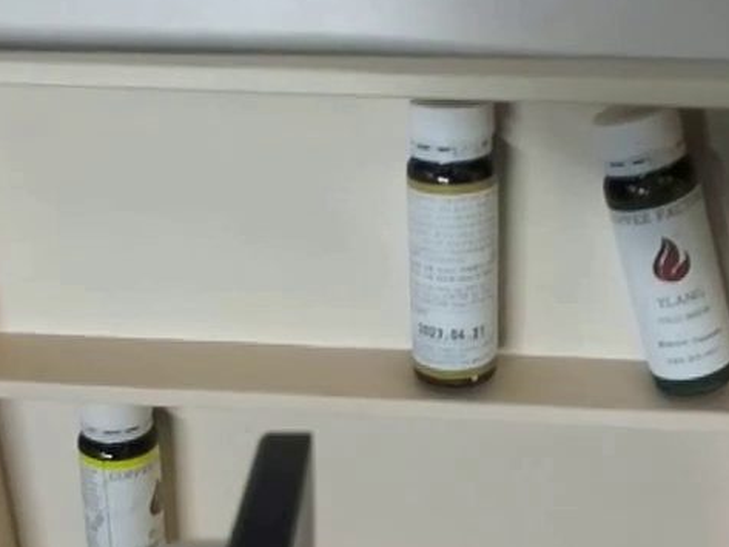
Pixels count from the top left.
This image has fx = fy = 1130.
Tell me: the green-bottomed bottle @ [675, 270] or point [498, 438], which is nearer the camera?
green-bottomed bottle @ [675, 270]
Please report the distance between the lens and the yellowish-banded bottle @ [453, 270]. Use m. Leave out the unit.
0.295
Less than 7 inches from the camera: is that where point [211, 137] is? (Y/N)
N
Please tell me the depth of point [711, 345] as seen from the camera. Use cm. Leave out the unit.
29.4
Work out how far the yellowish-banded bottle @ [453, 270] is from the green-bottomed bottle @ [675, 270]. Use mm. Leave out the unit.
57
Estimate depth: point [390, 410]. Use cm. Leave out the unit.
31.5
